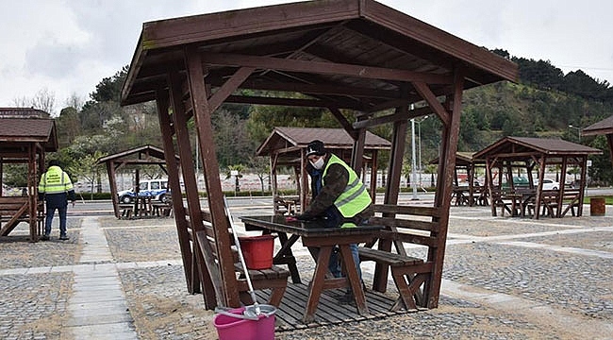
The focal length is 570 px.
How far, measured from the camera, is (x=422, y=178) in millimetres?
55562

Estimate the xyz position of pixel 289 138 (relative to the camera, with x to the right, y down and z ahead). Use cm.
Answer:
(-56, -107, 1914)

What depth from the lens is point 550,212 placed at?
63.1 feet

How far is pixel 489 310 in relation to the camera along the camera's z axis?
19.5 ft

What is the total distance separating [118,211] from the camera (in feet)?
69.2

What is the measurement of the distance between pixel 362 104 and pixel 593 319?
378cm

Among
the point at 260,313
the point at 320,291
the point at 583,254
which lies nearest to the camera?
the point at 260,313

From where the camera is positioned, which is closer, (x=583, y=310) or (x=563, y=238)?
(x=583, y=310)

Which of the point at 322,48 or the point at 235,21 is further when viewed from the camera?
the point at 322,48

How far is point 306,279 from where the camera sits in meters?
7.88

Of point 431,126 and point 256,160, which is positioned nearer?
point 256,160

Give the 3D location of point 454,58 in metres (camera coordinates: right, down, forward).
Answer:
(1.56, -1.18, 6.00)

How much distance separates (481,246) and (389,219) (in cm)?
563

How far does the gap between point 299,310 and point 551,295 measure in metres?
3.14

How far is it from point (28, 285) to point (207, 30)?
487cm

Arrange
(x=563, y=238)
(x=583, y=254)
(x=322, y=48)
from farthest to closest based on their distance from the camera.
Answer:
(x=563, y=238)
(x=583, y=254)
(x=322, y=48)

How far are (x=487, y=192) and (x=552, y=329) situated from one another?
21.3 metres

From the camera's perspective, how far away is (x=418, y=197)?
35688mm

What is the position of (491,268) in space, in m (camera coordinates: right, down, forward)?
(2.85, 1.52, 8.73)

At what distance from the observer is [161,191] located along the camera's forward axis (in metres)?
36.1

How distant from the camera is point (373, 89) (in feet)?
23.8

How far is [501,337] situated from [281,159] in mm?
19410

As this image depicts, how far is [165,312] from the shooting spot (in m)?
6.00
